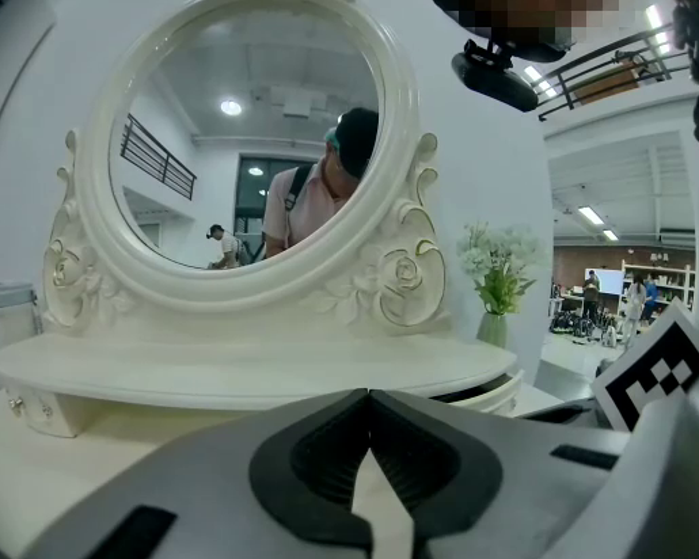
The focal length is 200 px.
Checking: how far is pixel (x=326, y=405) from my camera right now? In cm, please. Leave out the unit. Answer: 8.5
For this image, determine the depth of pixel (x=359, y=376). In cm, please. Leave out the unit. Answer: 18.1
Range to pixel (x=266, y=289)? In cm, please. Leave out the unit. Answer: 24.0
